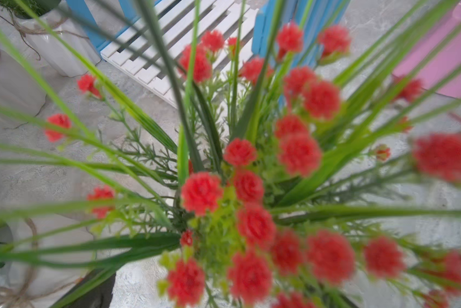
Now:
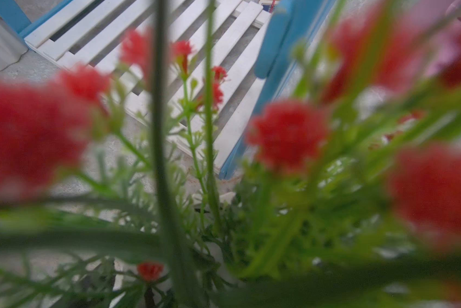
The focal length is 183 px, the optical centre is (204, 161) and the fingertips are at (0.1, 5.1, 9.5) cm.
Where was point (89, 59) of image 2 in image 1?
[143, 64]
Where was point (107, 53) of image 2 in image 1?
[156, 59]
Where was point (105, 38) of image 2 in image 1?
[155, 49]
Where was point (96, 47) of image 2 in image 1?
[148, 55]
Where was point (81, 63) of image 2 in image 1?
[137, 67]
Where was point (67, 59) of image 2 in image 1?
[128, 64]
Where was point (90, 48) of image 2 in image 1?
[144, 56]
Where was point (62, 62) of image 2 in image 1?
[124, 67]
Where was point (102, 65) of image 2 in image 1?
[151, 68]
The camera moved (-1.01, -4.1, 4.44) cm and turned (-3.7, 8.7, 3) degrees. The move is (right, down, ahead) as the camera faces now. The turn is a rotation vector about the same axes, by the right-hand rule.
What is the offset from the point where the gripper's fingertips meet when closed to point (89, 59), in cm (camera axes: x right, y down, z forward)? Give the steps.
Same point in image 1: (143, 64)
Lens distortion: small, but non-square pixels can throw off triangulation
Depth by eye ~ 22.0 cm
Right of the camera ~ -13.8 cm
Down from the camera ~ -11.5 cm
Offset = (right, down, depth) - fingertips = (-13.8, -11.5, 22.0) - (0.1, 5.1, 9.5) = (-13.9, -16.6, 12.5) cm
If I closed now, would that point be between the fingertips? no
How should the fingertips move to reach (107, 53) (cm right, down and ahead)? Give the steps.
Same point in image 1: (156, 59)
Lens distortion: small, but non-square pixels can throw off triangulation
Depth by eye ~ 22.9 cm
Right of the camera ~ -12.1 cm
Down from the camera ~ -12.6 cm
Offset = (right, down, depth) - fingertips = (-12.1, -12.6, 22.9) - (0.1, 5.1, 9.5) = (-12.2, -17.7, 13.4) cm
If I closed now, would that point be between the fingertips? no
